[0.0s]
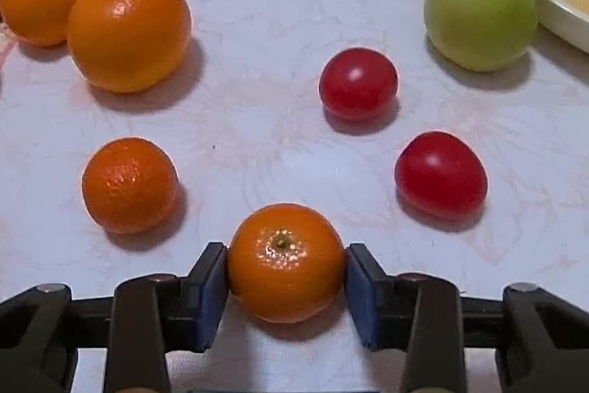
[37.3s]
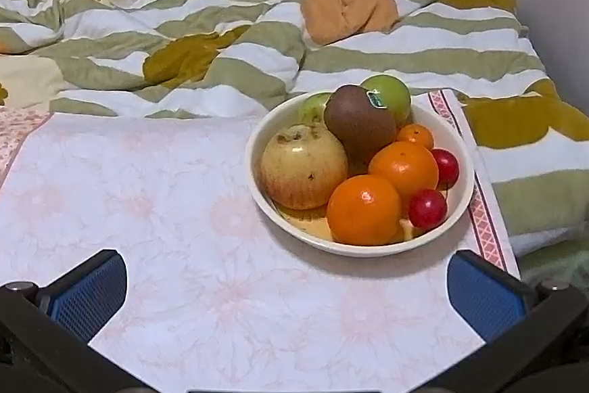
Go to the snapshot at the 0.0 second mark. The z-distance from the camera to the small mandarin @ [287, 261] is 130 mm.
